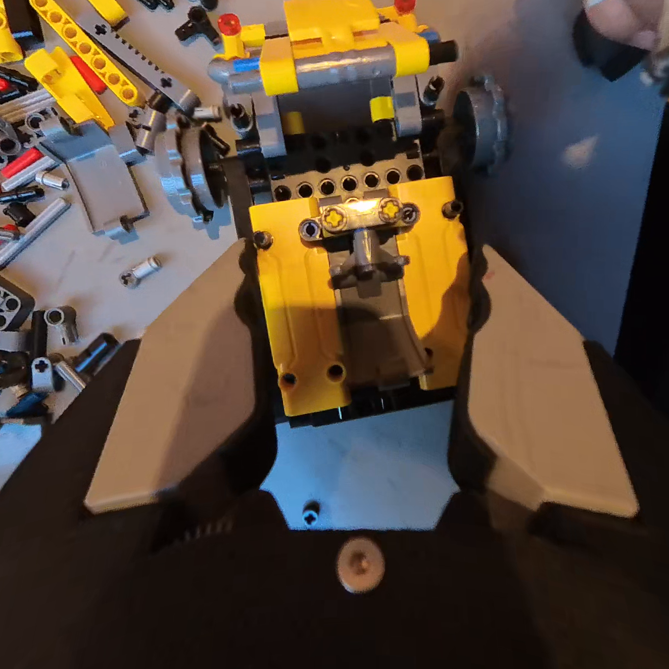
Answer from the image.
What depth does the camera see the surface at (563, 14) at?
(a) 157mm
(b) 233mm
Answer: a
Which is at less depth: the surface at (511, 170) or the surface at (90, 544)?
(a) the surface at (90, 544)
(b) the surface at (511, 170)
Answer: a
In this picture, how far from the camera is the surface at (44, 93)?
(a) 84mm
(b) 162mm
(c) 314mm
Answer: b
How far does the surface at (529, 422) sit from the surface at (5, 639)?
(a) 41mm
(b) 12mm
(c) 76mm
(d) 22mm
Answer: c
